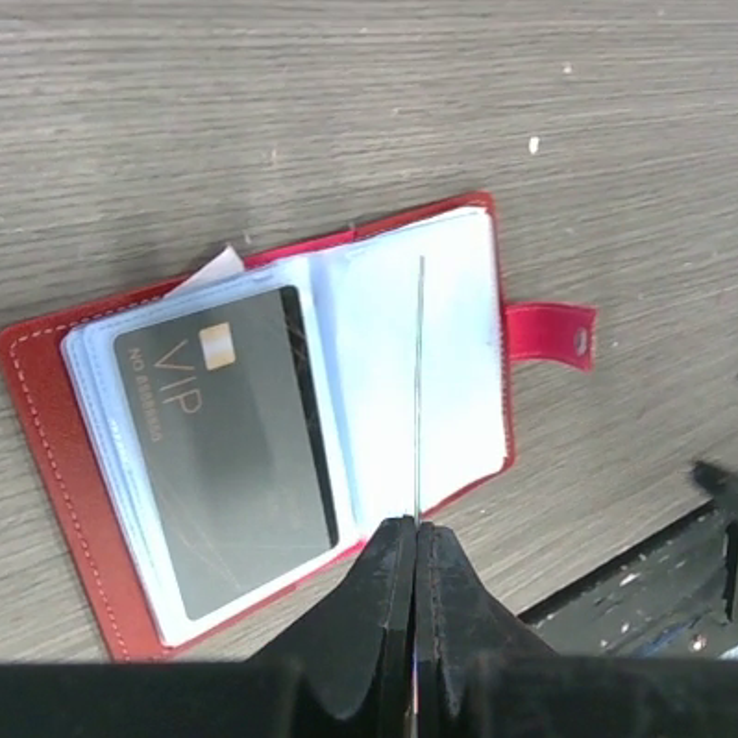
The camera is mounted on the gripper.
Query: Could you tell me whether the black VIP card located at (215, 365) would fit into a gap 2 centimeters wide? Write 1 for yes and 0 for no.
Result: 0
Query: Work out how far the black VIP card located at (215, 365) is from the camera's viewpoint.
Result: From where the picture was taken, the black VIP card located at (215, 365) is about 21.0 centimeters away.
